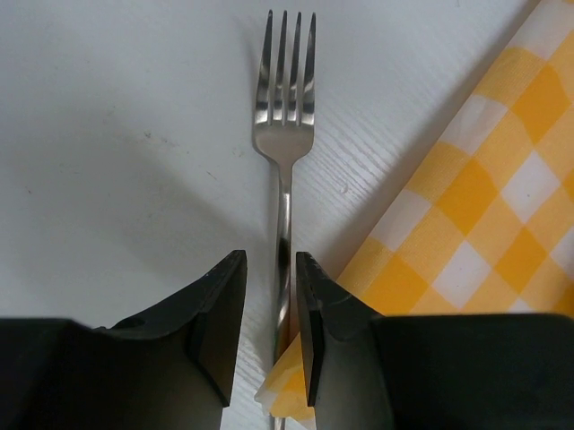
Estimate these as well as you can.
Query: Length of the straight line joining the fork at [285, 134] and point [555, 138]?
Result: roughly 12.2 cm
Query: Depth estimate for the fork at [285, 134], please.
Result: roughly 15.3 cm
Query: what is distance of point [272, 230] to the camera
Result: roughly 16.1 cm
